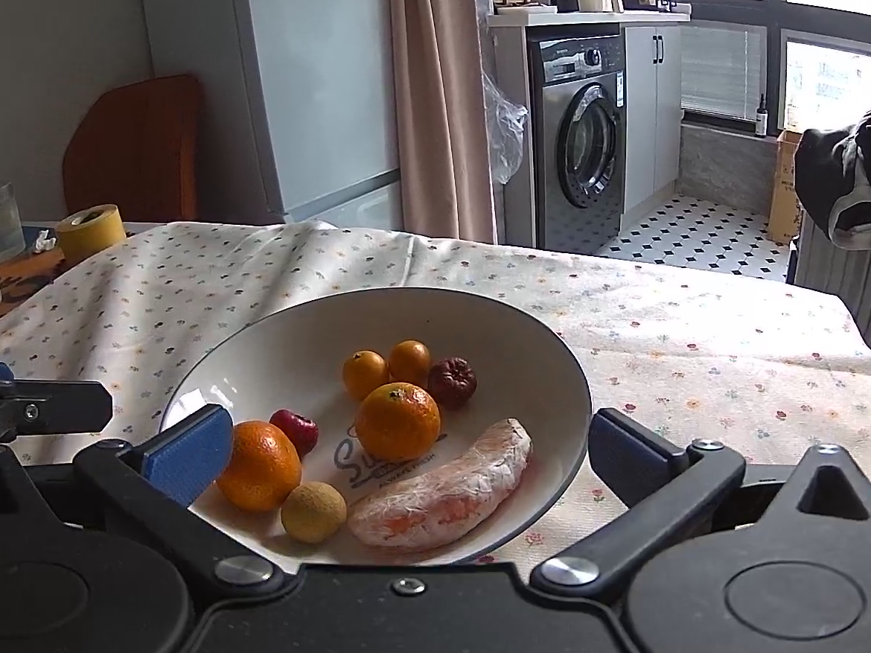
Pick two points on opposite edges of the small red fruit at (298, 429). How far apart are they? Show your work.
Actual size ≈ 2.5 cm
Edge pixels: (281, 408), (314, 448)
Size in pixels = √((314 - 281)² + (448 - 408)²) = 52 px
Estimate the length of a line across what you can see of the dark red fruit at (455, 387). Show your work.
Actual size ≈ 2.7 cm
Edge pixels: (437, 361), (467, 403)
Size in pixels = √((467 - 437)² + (403 - 361)²) = 52 px
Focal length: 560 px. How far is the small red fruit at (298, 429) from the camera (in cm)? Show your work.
Distance from the camera = focal length · actual size / size in pixels = 560 · 2.5 / 52 = 26.9 cm
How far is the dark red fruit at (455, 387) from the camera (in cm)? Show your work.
Distance from the camera = focal length · actual size / size in pixels = 560 · 2.7 / 52 = 29.1 cm
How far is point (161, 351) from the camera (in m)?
0.381
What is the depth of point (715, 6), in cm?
211.4
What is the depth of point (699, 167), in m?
2.404
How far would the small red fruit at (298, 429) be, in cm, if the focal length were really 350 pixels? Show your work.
Distance from the camera = focal length · actual size / size in pixels = 350 · 2.5 / 52 = 16.8 cm
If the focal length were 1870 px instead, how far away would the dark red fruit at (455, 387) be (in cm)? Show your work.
Distance from the camera = focal length · actual size / size in pixels = 1870 · 2.7 / 52 = 97.1 cm
